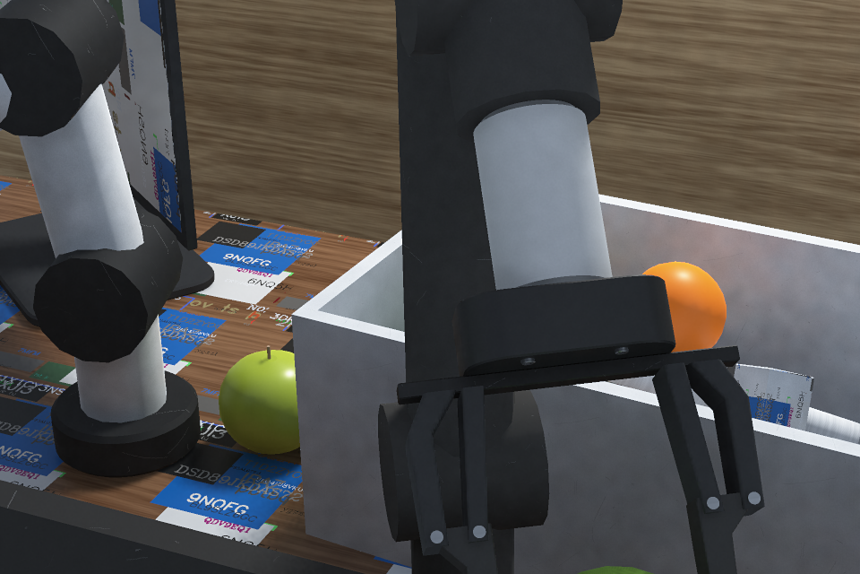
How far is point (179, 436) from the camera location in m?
1.241

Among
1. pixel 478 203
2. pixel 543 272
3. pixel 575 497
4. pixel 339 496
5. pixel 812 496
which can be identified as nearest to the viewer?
pixel 543 272

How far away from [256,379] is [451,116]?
1.566ft

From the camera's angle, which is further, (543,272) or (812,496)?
(812,496)

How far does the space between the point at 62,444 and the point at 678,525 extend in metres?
0.476

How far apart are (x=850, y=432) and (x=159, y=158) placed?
544 millimetres

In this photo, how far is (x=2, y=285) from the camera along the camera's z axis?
1505 mm

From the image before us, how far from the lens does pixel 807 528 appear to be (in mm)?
963

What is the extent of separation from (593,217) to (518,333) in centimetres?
5.7

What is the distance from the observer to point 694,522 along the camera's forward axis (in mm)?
611

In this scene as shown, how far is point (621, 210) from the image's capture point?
1230 millimetres

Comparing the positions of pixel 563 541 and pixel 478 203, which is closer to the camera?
pixel 478 203

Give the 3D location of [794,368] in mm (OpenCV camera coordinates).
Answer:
(259, 58, 1213)

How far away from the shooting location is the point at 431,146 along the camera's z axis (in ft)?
2.617

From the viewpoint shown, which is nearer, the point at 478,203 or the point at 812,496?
the point at 478,203

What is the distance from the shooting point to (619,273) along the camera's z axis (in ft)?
4.110

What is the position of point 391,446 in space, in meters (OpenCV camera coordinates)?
(-0.020, 0.082, 0.874)

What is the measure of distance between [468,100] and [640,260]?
0.620m

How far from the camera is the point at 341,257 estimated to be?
1.551m

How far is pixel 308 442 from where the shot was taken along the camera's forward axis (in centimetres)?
112.9

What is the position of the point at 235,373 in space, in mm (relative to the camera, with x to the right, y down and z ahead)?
(-141, 63, 1234)

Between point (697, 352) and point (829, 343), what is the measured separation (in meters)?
0.595

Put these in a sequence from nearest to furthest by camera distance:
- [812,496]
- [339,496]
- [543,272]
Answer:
[543,272]
[812,496]
[339,496]
